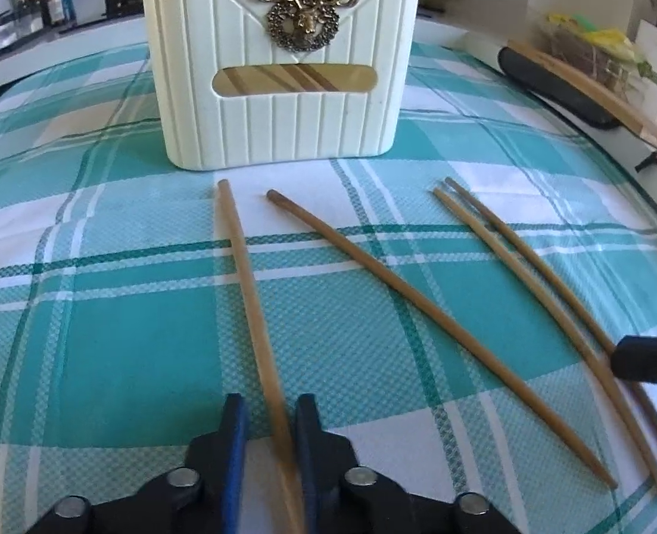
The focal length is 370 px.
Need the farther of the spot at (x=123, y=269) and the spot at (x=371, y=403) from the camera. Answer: The spot at (x=123, y=269).
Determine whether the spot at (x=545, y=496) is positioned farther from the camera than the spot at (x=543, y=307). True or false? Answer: False.
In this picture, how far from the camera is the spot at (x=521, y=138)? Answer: 34.0 cm.
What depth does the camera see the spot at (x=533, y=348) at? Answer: 15.5 cm.
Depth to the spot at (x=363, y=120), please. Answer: 22.7 cm.
